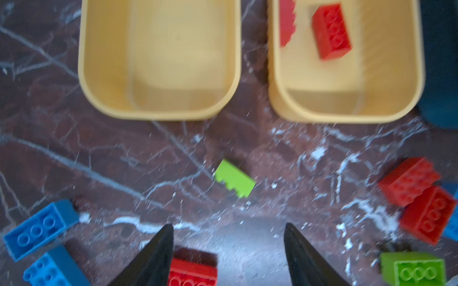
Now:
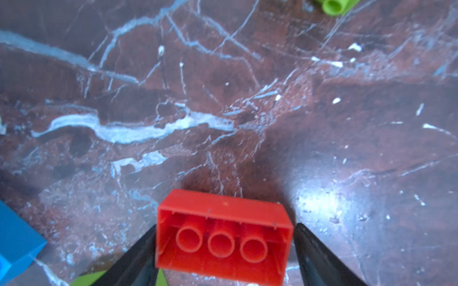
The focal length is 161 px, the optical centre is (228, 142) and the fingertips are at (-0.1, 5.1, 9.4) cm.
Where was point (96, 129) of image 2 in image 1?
[137, 225]
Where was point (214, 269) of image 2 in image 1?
out of view
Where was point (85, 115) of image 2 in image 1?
[133, 218]
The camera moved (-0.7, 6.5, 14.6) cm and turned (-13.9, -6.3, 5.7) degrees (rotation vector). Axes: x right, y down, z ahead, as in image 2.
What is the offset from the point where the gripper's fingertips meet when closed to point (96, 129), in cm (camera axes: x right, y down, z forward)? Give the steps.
Match in image 1: (137, 225)
Lens distortion: small
Without the rotation = (137, 225) rotated by (13.9, 6.3, -5.7) degrees = (171, 184)
Parallax in x = 171 − 96 = 75 px
Pixels from centre = 171 − 228 = -57 px
Depth = (focal length × move right − pixels from centre × move ahead) ÷ parallax = (161 × (-0.7) − (-57) × 14.6) ÷ 75 = (-112.7 − (-832.2)) ÷ 75 = 719.5 ÷ 75 = 9.6 cm
Right of the camera = (x − centre x) × depth ÷ focal length = (96 − 228) × 9.6 ÷ 161 = -7.9 cm
Down from the camera = (y − centre y) × depth ÷ focal length = (129 − 142) × 9.6 ÷ 161 = -0.8 cm
From the fingertips = (right, down, depth) − fingertips = (-7.9, -0.8, 9.6) − (-0.1, 5.1, 9.4) = (-7.8, -5.9, 0.2) cm
Between the fingers? no
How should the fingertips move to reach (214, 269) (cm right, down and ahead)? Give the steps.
Match in image 1: out of view, so can't triangulate
Depth ≈ 8.0 cm
Right of the camera ≈ -0.7 cm
Down from the camera ≈ 5.9 cm
From the fingertips = (right, down, depth) − fingertips = (-0.7, 5.9, 8.0) − (-0.1, 5.1, 9.4) = (-0.6, 0.8, -1.4) cm
Between the fingers? yes
